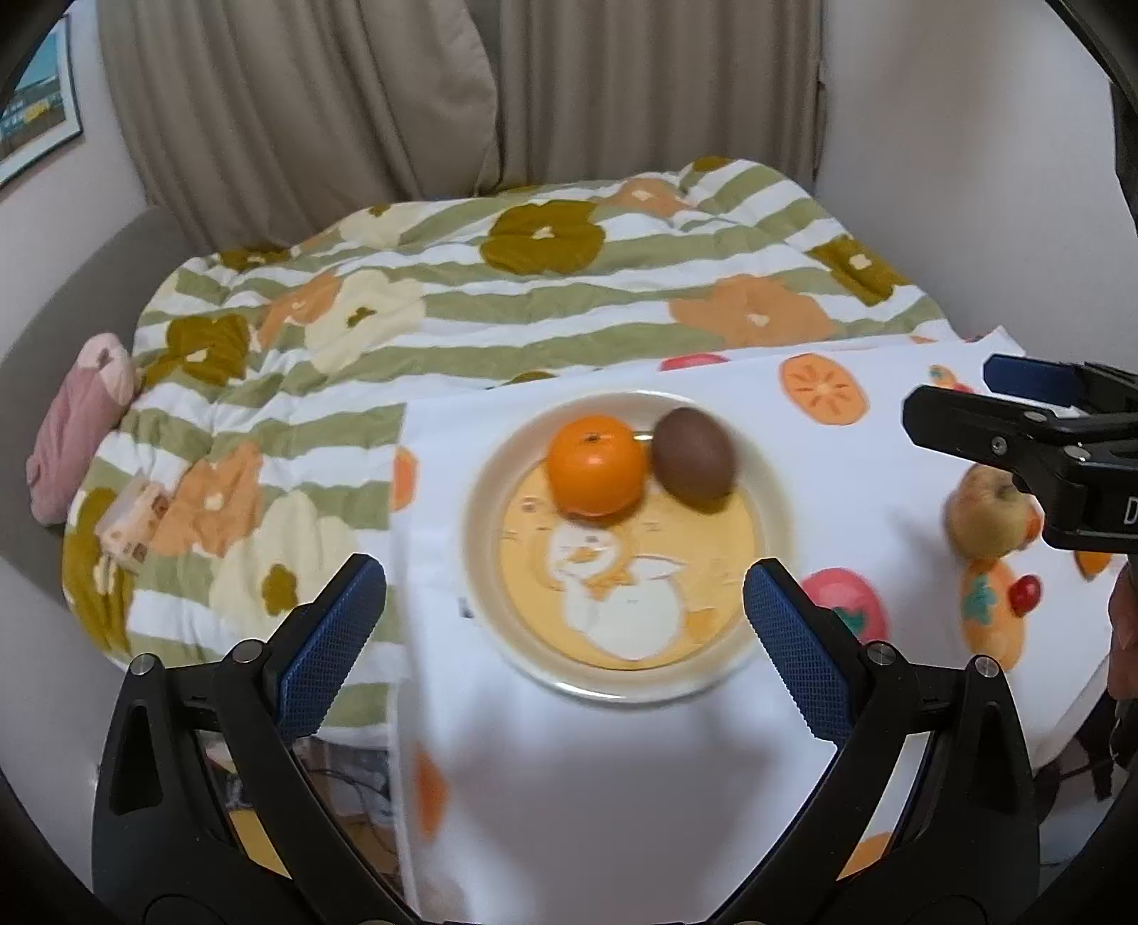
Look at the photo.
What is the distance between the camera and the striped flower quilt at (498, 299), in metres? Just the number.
0.744
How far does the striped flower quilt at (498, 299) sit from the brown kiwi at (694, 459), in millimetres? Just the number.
588
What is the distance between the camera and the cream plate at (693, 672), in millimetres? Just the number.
185
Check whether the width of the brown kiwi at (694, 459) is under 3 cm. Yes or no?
No.
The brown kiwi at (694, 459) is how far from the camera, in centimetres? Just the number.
25.1
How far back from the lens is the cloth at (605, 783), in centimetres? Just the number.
17.3
